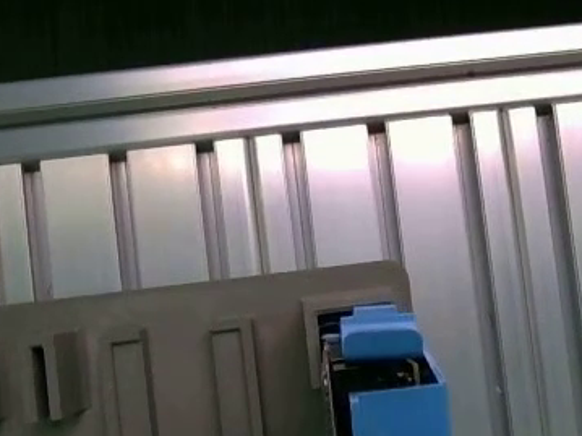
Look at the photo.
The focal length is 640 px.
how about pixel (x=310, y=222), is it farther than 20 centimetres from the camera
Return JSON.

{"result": true}

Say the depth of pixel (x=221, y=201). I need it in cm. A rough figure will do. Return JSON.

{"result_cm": 30}

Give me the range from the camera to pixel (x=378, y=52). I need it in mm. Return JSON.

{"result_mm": 302}

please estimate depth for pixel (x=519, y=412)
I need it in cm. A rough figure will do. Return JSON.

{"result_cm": 28}

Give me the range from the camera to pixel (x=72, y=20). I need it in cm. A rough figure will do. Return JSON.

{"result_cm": 116}

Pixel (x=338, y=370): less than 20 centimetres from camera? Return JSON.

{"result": true}

